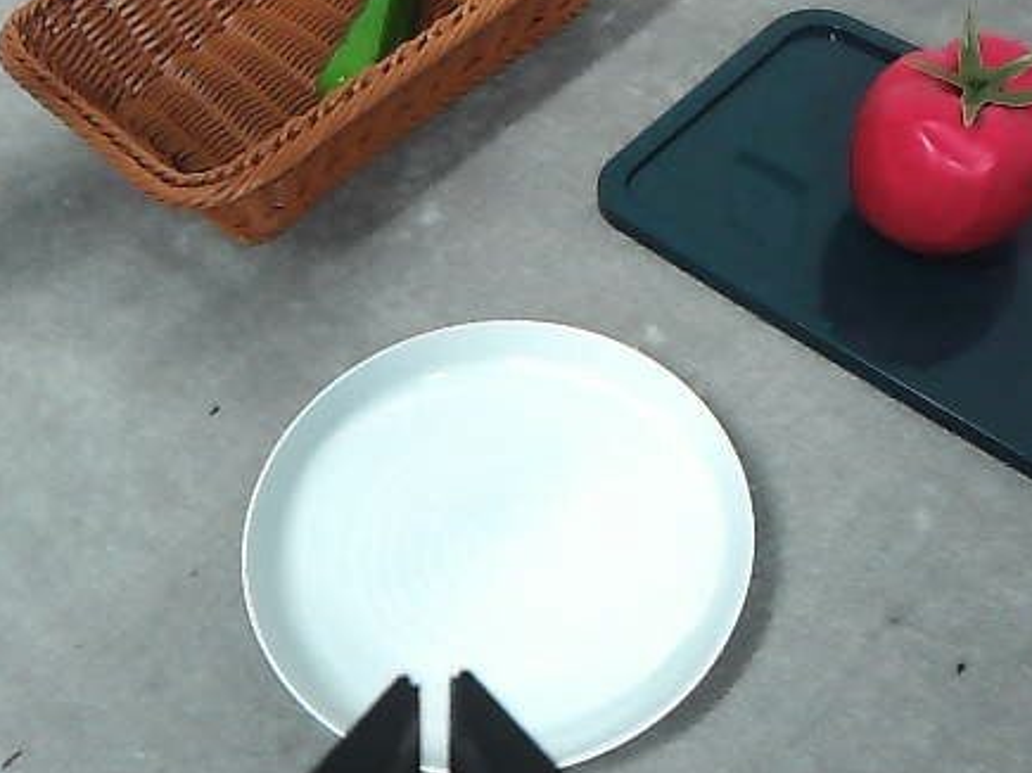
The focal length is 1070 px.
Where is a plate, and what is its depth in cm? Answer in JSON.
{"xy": [499, 534], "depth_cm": 40.3}
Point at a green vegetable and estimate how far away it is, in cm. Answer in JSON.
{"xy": [368, 20], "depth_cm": 51.3}
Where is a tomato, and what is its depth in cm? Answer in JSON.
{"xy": [957, 145], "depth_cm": 38.6}
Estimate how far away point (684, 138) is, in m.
0.49
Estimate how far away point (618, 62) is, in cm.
53.4
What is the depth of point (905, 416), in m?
0.41
